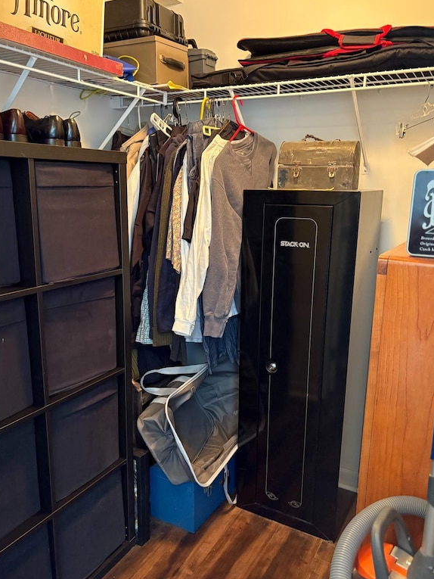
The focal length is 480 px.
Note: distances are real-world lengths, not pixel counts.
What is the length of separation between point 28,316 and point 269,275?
91 centimetres

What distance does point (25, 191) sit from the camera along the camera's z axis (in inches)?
51.1

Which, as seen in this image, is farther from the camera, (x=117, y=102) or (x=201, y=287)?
(x=117, y=102)

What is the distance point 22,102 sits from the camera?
1844 millimetres

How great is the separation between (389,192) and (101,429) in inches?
60.5

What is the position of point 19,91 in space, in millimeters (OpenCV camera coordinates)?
(-745, -743, 1821)

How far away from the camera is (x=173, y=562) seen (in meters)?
1.82

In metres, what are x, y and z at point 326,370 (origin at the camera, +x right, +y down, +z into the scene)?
(0.42, 0.31, 1.84)

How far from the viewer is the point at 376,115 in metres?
2.09

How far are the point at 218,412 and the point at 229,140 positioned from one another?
122 centimetres

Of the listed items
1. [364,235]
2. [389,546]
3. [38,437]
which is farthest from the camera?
[364,235]

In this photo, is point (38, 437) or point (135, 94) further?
point (135, 94)

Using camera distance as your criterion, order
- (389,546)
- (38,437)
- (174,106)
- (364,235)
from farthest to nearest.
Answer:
(174,106) > (364,235) > (38,437) > (389,546)

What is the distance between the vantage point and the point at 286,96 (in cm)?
221

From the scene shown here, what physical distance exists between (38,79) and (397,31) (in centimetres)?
133

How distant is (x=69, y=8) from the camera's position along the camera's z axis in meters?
1.57

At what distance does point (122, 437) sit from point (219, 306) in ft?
2.03

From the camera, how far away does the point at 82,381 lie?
1560 millimetres

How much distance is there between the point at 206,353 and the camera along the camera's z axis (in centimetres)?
207

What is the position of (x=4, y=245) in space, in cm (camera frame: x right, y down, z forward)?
(-57, -12, 130)

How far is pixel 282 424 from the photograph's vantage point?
6.45 ft

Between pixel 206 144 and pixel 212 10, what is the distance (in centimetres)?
87

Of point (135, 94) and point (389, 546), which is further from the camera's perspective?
point (135, 94)
